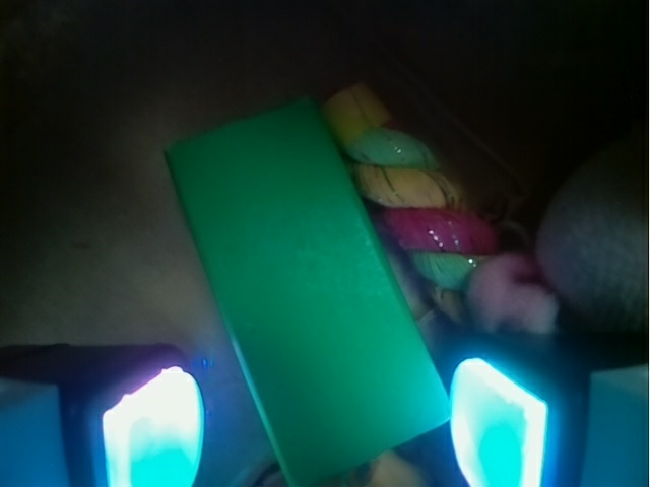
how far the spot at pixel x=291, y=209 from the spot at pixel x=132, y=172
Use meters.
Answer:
0.042 meters.
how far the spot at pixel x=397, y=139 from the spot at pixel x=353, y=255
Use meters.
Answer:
0.026 meters.
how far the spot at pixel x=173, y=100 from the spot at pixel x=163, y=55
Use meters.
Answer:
0.012 meters.
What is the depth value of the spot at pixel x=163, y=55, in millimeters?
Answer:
78 millimeters.
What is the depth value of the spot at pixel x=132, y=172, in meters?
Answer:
0.077 meters.
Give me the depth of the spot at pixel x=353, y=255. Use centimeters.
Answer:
6.1 centimeters.
